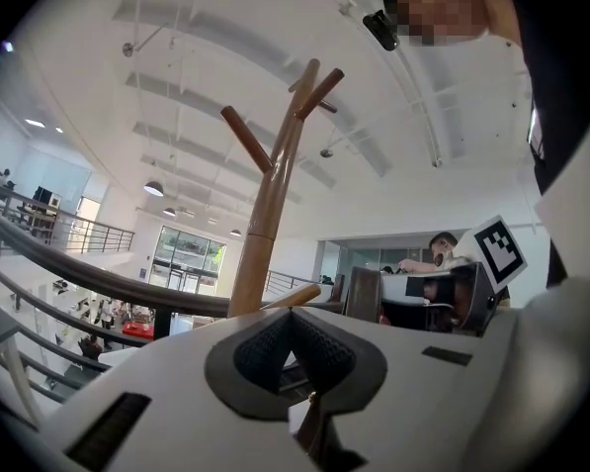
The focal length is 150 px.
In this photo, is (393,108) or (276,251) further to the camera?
(276,251)

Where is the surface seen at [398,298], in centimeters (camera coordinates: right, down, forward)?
(10.6, 6.4, 12.9)

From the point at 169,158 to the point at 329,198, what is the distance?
474.9cm

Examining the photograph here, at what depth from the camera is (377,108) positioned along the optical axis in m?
1.638

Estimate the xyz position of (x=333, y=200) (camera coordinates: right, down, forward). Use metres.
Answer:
(1.069, -0.987, 4.000)

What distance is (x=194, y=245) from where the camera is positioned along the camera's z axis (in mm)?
5655

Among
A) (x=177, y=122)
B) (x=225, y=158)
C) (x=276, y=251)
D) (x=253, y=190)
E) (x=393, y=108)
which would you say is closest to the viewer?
(x=393, y=108)

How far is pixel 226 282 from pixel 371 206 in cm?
608.9

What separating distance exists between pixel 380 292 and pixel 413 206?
3426mm

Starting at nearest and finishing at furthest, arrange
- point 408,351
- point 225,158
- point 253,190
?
point 408,351
point 225,158
point 253,190

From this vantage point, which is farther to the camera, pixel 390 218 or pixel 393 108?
pixel 390 218

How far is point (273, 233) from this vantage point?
15.4cm

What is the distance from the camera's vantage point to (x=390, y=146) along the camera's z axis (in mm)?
2206

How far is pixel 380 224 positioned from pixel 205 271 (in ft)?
21.663

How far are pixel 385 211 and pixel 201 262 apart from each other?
22.375 feet

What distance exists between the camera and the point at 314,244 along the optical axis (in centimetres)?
448.8

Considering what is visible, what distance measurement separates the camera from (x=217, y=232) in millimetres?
6065

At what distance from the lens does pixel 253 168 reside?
3.871 m

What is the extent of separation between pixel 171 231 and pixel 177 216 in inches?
28.54

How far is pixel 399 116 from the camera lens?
159.8 centimetres

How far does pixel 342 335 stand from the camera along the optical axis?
0.065 meters

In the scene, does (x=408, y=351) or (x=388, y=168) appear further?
(x=388, y=168)

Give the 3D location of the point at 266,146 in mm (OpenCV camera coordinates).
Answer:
(-660, -2058, 3105)
